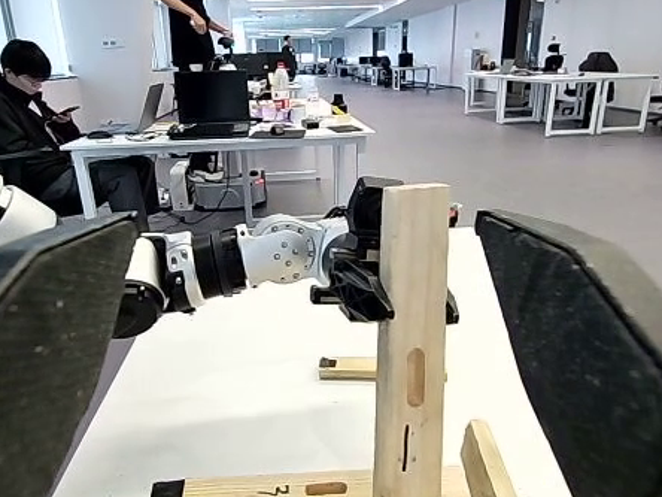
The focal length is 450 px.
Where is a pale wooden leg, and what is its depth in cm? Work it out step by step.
Position in the image: (415, 238)
Opposite edges: (377, 359), (443, 361)
Size in pixels = sqrt((443 - 377)^2 + (361 - 359)^2) = 66 px
Real size ≈ 3.6 cm
Depth = focal length * real size / size in pixels = 450 * 3.6 / 66 = 24.5 cm
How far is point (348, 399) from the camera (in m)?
0.459
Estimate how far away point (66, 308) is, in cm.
7.1
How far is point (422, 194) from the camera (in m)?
0.252
